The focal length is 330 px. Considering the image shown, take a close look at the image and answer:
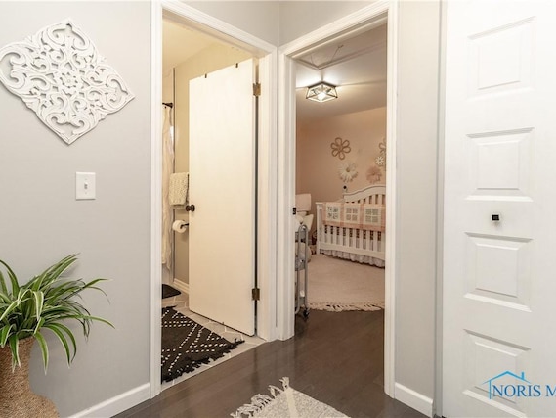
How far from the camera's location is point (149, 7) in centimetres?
167

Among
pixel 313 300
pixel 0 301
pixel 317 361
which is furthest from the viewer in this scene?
pixel 313 300

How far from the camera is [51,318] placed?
4.04ft

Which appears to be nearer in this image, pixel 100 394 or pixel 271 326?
pixel 100 394

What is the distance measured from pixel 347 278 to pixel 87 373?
3.14 m

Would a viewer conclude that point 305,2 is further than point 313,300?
No

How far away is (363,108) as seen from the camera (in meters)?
5.99

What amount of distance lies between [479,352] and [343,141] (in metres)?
5.55

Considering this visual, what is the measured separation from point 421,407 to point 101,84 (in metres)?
2.17

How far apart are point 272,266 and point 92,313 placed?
118 centimetres

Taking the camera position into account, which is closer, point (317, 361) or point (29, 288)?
point (29, 288)

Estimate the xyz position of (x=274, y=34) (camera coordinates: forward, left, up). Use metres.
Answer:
(2.33, 0.03, 1.24)

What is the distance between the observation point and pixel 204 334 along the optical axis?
2.47 metres

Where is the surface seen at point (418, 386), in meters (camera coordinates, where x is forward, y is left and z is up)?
(1.63, -0.70, -0.88)

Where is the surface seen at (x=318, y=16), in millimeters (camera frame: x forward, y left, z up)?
(2100, -258, 1237)

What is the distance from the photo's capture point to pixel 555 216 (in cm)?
125

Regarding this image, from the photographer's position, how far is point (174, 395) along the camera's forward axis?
1746mm

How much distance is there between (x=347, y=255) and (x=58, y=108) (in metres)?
4.48

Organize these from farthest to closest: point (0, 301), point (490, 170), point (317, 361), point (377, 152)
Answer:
1. point (377, 152)
2. point (317, 361)
3. point (490, 170)
4. point (0, 301)

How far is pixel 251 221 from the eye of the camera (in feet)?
7.96

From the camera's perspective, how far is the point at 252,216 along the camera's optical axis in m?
2.43

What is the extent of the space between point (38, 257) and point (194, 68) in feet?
8.41

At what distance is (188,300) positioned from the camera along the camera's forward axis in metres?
3.26
